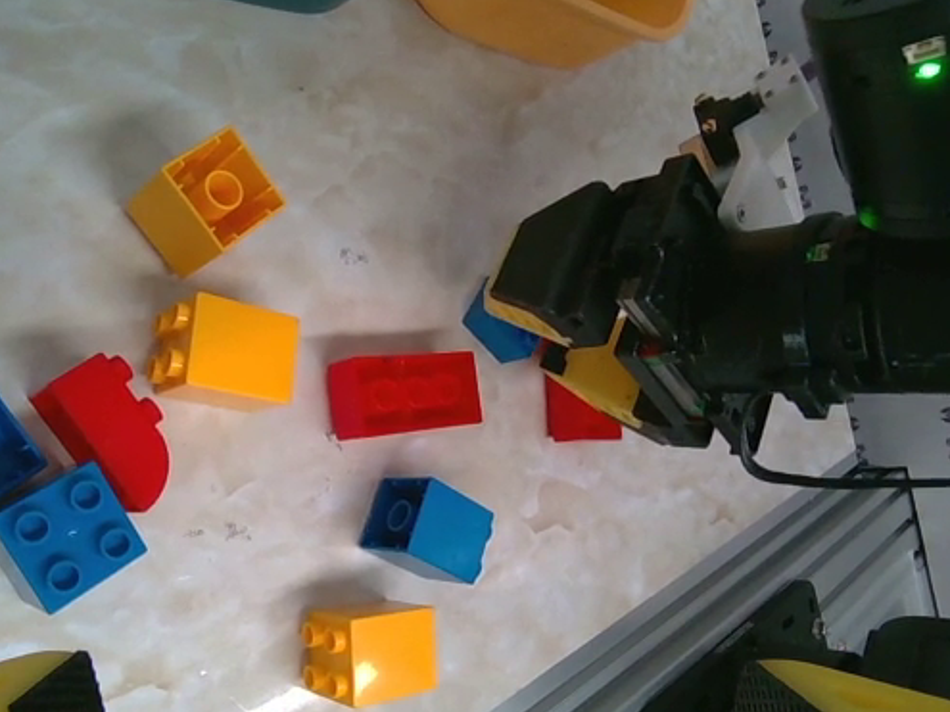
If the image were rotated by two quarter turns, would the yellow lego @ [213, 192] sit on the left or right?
right
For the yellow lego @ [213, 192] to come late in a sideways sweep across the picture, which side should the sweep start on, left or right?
right
